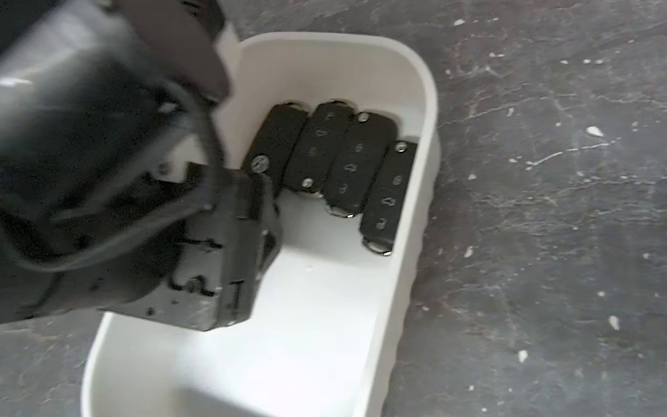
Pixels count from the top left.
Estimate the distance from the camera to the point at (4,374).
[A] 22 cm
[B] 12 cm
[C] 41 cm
C
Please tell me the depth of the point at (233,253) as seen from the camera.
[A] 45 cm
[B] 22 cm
B
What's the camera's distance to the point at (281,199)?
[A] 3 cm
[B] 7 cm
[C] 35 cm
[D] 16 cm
C
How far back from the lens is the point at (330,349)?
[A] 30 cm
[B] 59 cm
A
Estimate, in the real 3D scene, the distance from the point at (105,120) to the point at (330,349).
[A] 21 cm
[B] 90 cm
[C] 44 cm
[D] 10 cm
A
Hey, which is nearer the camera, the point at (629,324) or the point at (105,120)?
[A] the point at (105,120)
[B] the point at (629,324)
A
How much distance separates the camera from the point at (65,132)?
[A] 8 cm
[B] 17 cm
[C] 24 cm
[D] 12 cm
D
